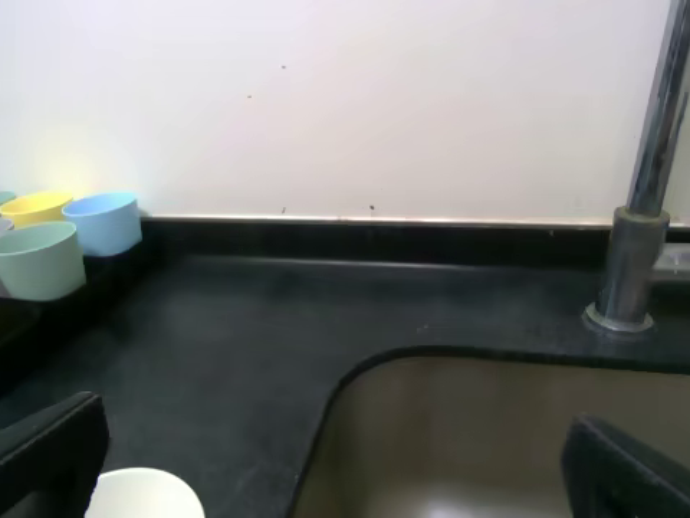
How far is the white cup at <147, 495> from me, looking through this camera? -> approximately 25.7cm
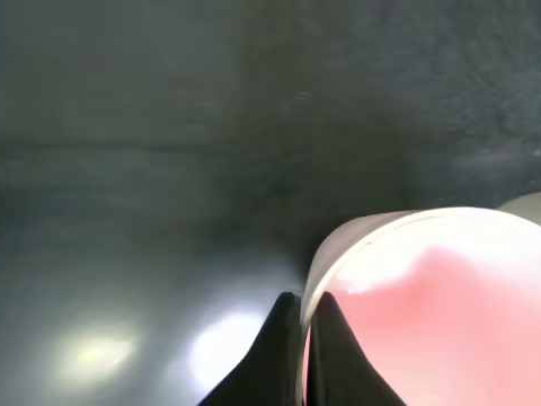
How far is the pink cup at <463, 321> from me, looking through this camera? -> approximately 13.6cm
